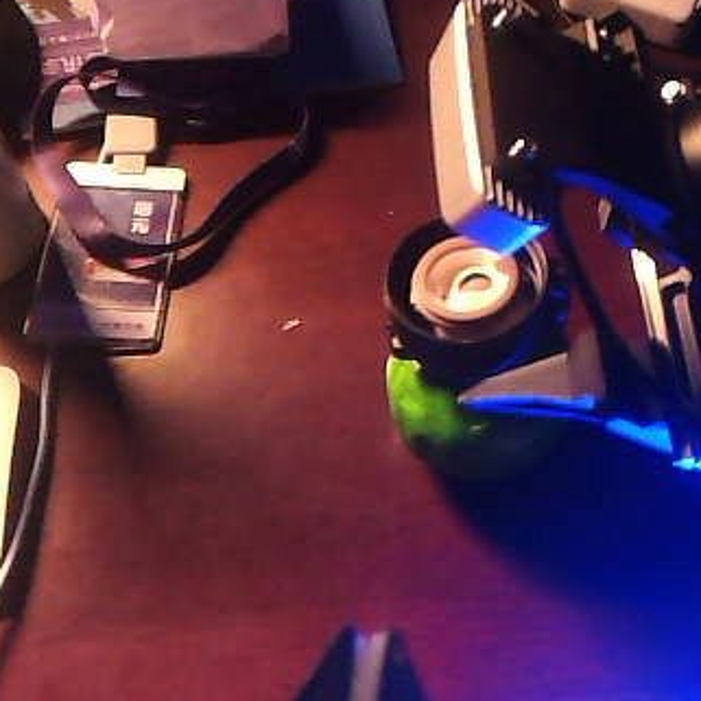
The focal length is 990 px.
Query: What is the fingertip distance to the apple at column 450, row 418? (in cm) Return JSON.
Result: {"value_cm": 29.5}
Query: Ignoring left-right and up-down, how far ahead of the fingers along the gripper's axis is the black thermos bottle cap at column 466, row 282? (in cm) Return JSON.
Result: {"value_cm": 25.3}
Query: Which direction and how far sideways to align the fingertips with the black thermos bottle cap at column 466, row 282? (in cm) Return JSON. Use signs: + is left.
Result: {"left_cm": -0.8}
